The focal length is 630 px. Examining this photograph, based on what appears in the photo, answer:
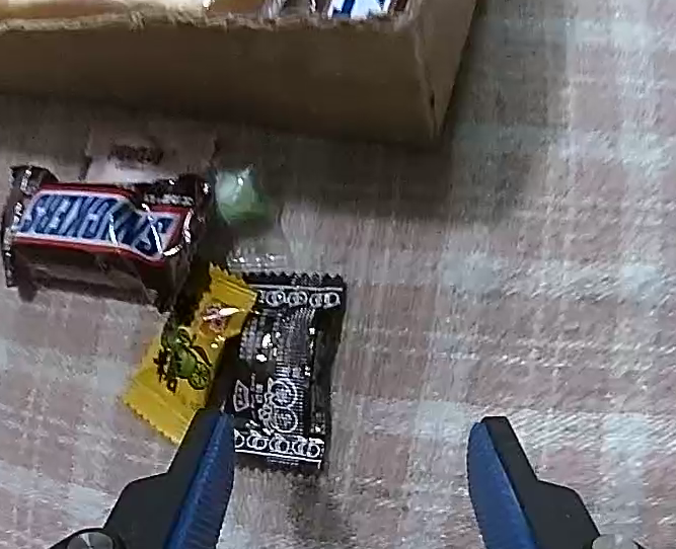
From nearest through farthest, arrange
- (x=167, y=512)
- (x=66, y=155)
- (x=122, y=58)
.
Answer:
(x=167, y=512) < (x=122, y=58) < (x=66, y=155)

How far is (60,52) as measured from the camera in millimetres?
149

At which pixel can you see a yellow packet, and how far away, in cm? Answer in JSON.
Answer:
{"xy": [190, 366], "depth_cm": 15.9}

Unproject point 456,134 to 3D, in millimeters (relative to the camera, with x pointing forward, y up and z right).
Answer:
(170, 39, 33)

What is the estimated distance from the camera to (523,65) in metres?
0.171

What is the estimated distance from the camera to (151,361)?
6.66 inches

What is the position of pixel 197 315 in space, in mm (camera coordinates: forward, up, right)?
(162, -11, -37)

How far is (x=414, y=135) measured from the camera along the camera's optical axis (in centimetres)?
16.3

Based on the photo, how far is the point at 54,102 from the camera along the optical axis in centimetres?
20.4

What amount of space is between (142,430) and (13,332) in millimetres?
60

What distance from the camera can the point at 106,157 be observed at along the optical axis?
191 mm

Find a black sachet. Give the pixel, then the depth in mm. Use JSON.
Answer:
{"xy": [286, 386], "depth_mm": 154}

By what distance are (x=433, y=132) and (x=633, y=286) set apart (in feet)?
0.218

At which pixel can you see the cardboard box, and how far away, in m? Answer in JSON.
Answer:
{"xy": [159, 57], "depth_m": 0.141}

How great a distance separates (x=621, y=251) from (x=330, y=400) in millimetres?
86

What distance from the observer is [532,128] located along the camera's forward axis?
16.6 cm

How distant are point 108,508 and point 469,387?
0.107m

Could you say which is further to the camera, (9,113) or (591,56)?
(9,113)

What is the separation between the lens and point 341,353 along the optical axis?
0.533 ft

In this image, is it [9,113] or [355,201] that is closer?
[355,201]
